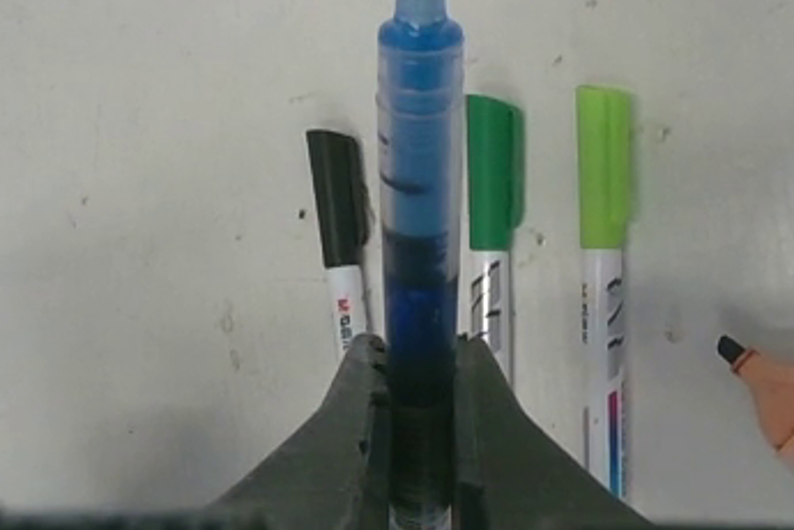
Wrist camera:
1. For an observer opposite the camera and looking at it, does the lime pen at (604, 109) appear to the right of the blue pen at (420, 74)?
no
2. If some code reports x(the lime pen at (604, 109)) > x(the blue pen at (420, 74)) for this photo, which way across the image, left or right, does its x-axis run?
right
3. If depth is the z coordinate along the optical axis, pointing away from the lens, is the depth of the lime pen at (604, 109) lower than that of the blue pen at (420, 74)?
no
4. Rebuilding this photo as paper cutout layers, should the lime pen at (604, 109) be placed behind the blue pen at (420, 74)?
yes
